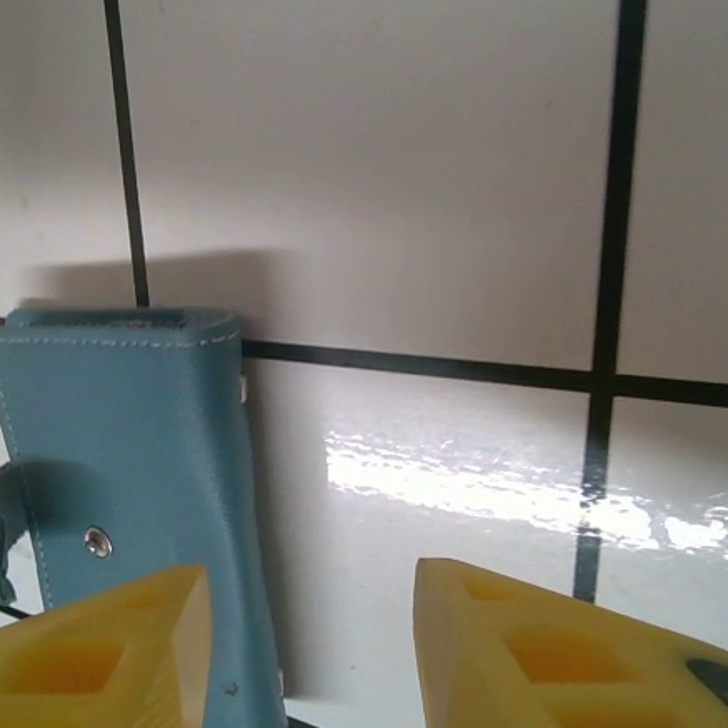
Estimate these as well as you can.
what's the forward distance to the wallet at column 124, row 480 from the fingertips along the gripper's axis
A rough figure will do.
roughly 0.05 m
Checking alignment with the wallet at column 124, row 480: does the arm go left or right?
left
